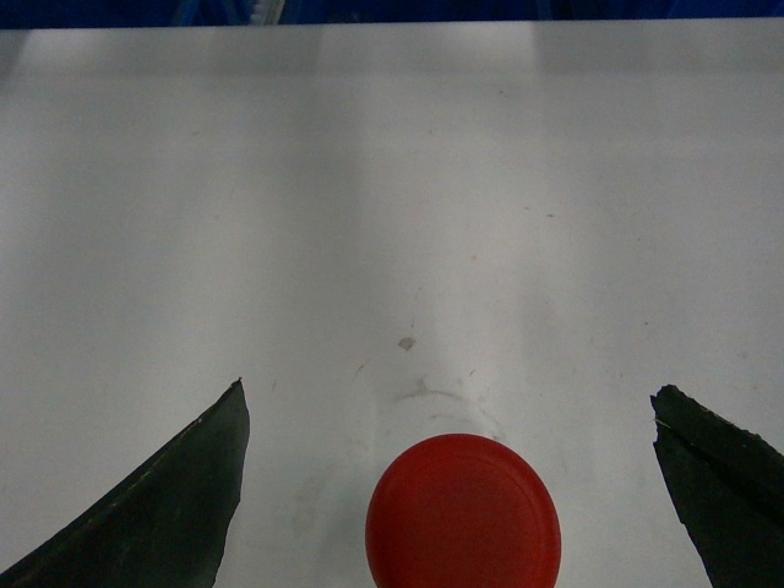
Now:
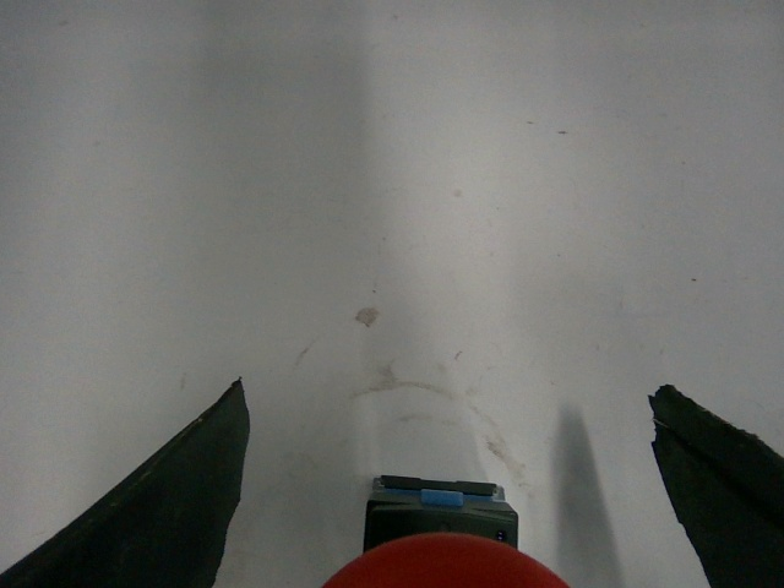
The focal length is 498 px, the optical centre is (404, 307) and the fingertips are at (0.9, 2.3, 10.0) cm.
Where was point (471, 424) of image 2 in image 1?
[481, 422]
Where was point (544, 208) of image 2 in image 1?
[536, 269]
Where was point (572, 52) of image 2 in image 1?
[557, 158]
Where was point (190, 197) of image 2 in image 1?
[280, 256]
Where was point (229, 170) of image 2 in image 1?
[308, 238]
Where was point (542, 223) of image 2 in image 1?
[534, 280]
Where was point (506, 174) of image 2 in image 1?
[509, 244]
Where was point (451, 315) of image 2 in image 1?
[467, 344]
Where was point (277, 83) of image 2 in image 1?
[345, 177]
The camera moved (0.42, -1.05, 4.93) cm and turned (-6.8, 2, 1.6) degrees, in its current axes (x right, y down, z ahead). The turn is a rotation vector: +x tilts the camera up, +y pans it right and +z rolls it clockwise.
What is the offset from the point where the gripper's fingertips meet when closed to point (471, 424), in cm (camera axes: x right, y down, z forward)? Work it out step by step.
Match in image 1: (481, 422)
Lens distortion: small
With the camera's turn undone = (481, 422) rotated by (6.8, -2, -1.6) degrees = (464, 359)
Parallax in y = 359 - 424 = -65 px
Pixels from centre = 359 - 307 = 52 px
Depth = (focal length × move down - pixels from centre × move ahead) / parallax = (498 × (-1.05) - 52 × 4.93) / (-65) = (-522.9 - 256.36) / (-65) = -779.26 / (-65) = 12.0 cm
Right of the camera = (x - centre x) × depth / focal length = (471 - 404) × 12.0 / 498 = 1.6 cm
Down from the camera = (y - centre y) × depth / focal length = (424 - 307) × 12.0 / 498 = 2.8 cm
From the fingertips = (right, down, depth) - fingertips = (1.6, 2.8, 12.0) - (0.9, 2.3, 10.0) = (0.7, 0.5, 2.0) cm
Between the fingers? maybe
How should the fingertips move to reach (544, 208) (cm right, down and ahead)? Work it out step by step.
Match in image 1: (536, 269)
Lens distortion: small
With the camera's turn undone = (536, 269) rotated by (6.8, -2, -1.6) degrees = (518, 206)
Parallax in x = 518 - 544 = -26 px
Pixels from centre = 518 - 404 = 114 px
Depth = (focal length × move right - pixels from centre × move ahead) / parallax = (498 × 0.42 - 114 × 4.93) / (-26) = (209.16 - 562.02) / (-26) = -352.86 / (-26) = 13.6 cm
Right of the camera = (x - centre x) × depth / focal length = (544 - 404) × 13.6 / 498 = 3.8 cm
Down from the camera = (y - centre y) × depth / focal length = (208 - 307) × 13.6 / 498 = -2.7 cm
From the fingertips = (right, down, depth) - fingertips = (3.8, -2.7, 13.6) - (0.9, 2.3, 10.0) = (2.9, -5.0, 3.6) cm
Between the fingers? no
